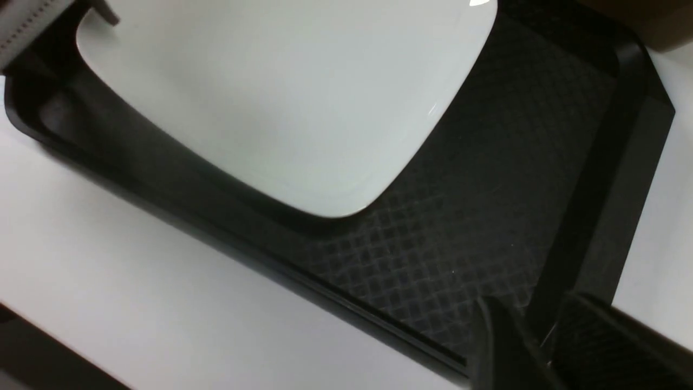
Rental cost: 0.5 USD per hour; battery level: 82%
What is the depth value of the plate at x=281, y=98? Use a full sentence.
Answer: Measured from the camera, the plate at x=281, y=98 is 35 centimetres away.
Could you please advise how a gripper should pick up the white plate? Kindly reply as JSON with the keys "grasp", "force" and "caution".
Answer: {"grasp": "pinch the rim at an accessible edge", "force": "gentle but firm", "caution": "the surface looks smooth and glossy, so lift slowly and keep it level to avoid slipping"}
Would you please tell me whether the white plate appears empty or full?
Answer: It appears empty.
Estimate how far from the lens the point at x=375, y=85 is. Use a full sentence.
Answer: From where the picture was taken, the point at x=375, y=85 is about 37 centimetres away.
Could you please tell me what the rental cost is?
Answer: 0.5 USD per hour
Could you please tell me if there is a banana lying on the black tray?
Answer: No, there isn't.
